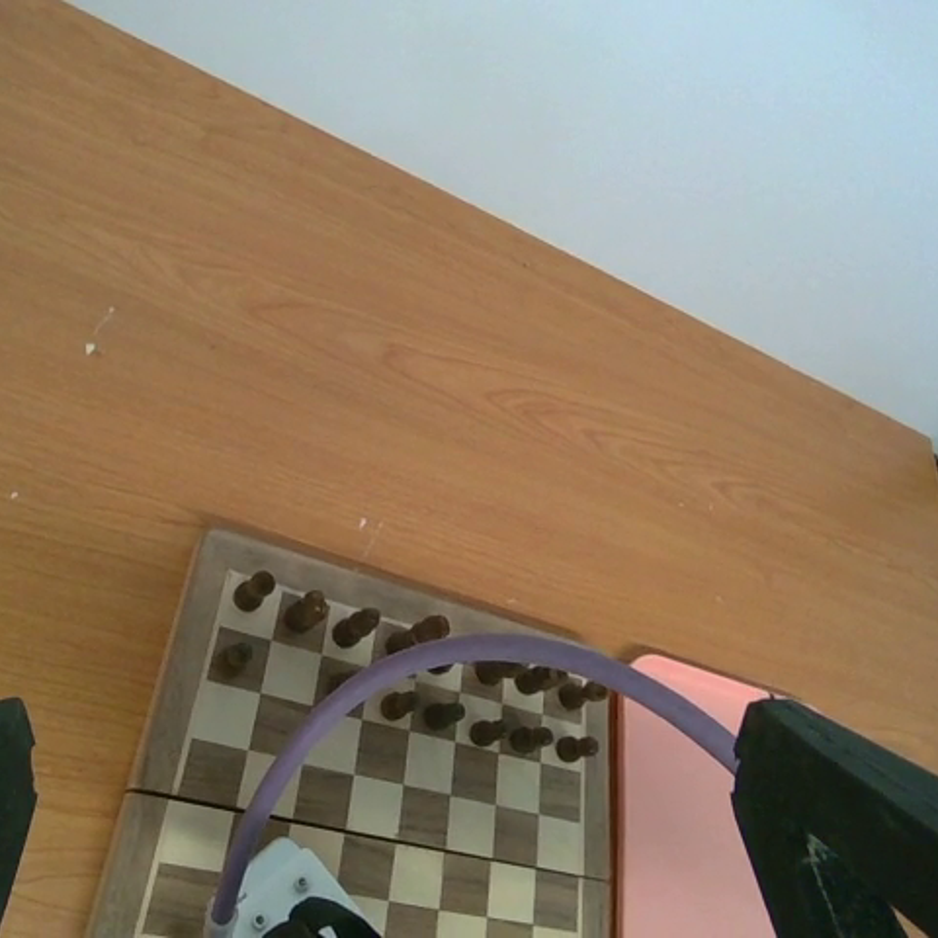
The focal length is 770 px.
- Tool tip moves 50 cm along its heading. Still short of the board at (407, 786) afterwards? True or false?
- False.
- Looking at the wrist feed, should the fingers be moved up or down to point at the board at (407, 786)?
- The answer is down.
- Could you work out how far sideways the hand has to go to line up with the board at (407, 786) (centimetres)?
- Probably 1.3 cm to the right.
